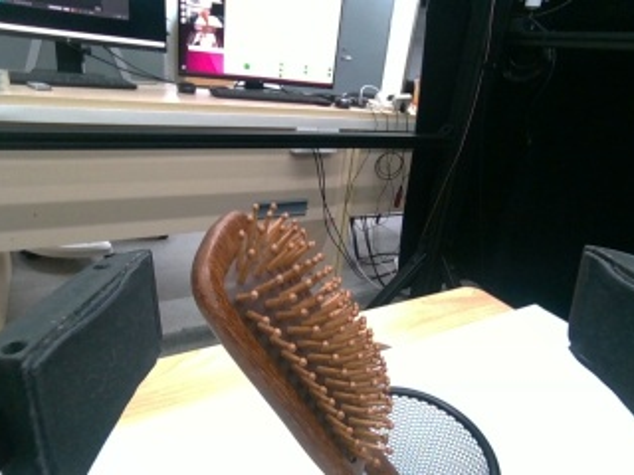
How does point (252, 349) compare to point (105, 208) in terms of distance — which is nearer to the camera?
point (252, 349)

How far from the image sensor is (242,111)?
132.3 centimetres

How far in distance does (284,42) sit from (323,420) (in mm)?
1671

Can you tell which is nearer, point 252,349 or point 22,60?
point 252,349

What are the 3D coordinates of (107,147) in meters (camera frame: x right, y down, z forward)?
(-0.437, -0.189, 0.899)

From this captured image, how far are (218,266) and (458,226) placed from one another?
4.724 feet

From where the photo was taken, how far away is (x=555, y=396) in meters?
0.41

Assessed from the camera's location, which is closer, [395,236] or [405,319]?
[405,319]

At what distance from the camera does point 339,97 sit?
1703 millimetres

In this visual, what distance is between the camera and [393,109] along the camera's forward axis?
1.65 metres

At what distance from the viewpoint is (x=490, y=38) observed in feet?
4.05

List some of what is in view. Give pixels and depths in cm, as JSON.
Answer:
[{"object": "brush", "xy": [296, 335], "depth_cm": 16.3}]

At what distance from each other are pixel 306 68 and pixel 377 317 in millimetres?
1388

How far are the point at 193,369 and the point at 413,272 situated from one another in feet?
3.91

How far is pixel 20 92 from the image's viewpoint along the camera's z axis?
107.6 cm

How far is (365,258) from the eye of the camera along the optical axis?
207.6 cm

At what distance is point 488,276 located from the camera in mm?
1583

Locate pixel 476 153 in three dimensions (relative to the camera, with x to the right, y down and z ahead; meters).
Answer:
(0.512, -0.270, 1.376)
